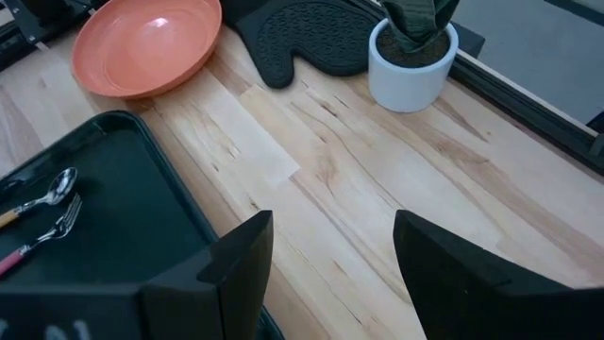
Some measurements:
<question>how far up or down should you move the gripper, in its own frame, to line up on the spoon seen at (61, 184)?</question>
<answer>down 103 mm</answer>
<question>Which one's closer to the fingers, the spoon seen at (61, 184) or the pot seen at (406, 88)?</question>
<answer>the pot</answer>
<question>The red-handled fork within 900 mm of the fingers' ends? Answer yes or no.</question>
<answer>yes</answer>
